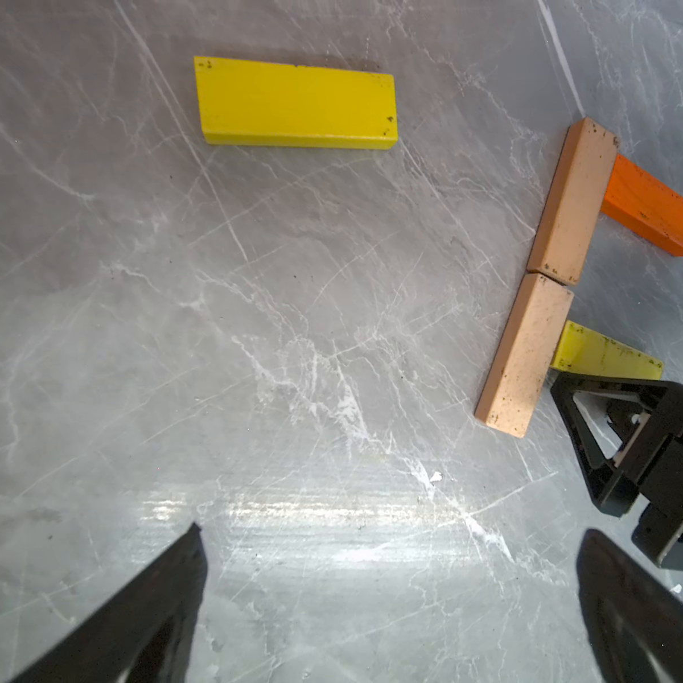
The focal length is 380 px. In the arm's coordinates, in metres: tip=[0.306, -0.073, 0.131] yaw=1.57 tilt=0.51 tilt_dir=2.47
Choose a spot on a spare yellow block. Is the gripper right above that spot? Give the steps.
Spare yellow block: at (294, 103)
Going straight down, the gripper lands at: (323, 420)
Offset right in the image ~ -0.013 m
Offset up in the image ~ 0.144 m
Image right, in the arm's axes = (cos(yaw), sin(yaw)) = (cos(1.57), sin(1.57)) = (0.001, 1.000)
Image up, in the arm's axes = (-sin(yaw), cos(yaw)) = (-1.000, 0.001)
Move = offset right * image right + offset up * image up = -0.013 * (0.001, 1.000) + 0.144 * (-1.000, 0.001) = (-0.144, -0.013) m
Target = tip + move = (0.306, -0.073) + (-0.144, -0.013) = (0.162, -0.086) m
Length of the move = sqrt((-0.144)**2 + (-0.013)**2) = 0.145 m
Lined up (within 0.02 m)? 0.145 >= 0.02, so no
